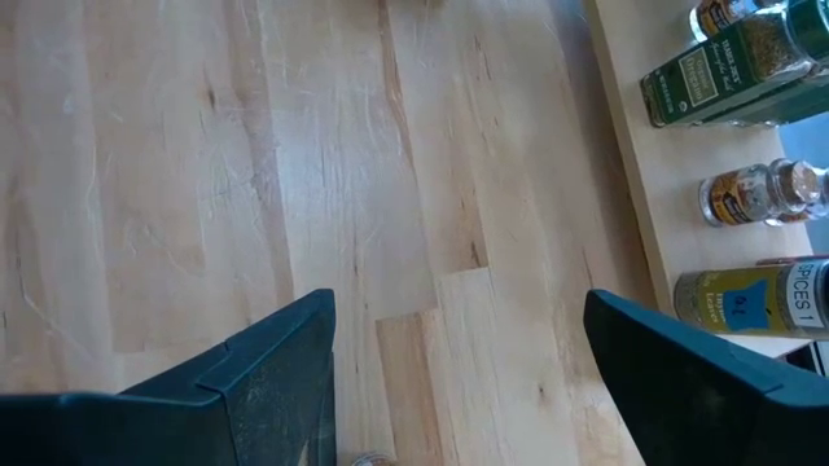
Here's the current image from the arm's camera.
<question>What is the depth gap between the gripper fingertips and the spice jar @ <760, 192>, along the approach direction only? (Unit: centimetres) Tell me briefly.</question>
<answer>About 18.5 cm.</answer>
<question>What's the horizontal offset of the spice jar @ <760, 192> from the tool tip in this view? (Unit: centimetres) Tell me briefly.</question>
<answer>Should be 22.5 cm right.</answer>
